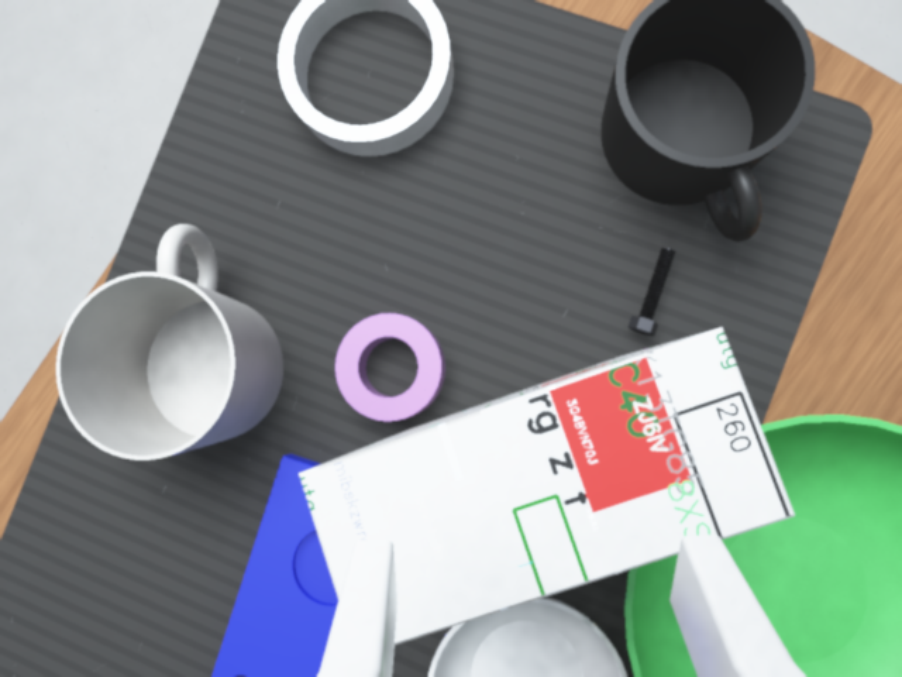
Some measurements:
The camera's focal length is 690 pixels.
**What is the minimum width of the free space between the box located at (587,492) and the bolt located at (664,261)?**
1.4 cm

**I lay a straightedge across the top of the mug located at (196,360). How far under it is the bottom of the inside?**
7.1 cm

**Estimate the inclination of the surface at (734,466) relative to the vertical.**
90 degrees

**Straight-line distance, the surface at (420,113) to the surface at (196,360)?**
18.3 cm

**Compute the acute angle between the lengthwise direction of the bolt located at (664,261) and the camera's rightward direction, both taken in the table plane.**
71 degrees

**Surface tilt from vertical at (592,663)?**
52 degrees

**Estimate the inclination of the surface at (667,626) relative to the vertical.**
49 degrees

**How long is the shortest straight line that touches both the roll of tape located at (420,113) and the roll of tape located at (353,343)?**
9.1 cm

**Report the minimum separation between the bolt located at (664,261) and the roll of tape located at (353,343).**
9.8 cm

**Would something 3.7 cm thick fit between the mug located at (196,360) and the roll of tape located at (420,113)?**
yep

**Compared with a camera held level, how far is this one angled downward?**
83 degrees

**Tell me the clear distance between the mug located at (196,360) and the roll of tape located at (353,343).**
3.4 cm

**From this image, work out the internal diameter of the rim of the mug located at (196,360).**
8.2 cm

